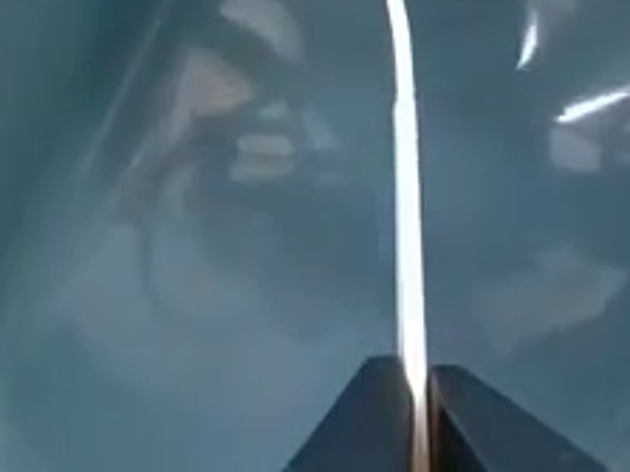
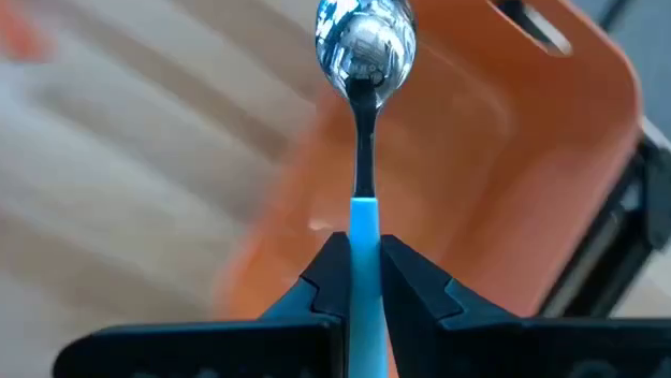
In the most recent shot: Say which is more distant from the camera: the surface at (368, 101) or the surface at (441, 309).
surface at (368, 101)
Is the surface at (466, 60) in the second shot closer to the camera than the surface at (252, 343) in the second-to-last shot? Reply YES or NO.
NO
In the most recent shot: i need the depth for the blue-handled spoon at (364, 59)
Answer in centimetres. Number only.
10.4
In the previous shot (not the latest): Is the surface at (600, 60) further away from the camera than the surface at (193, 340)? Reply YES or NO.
NO
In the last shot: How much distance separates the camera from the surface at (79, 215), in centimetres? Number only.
19.9
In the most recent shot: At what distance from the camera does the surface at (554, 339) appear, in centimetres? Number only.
3.5
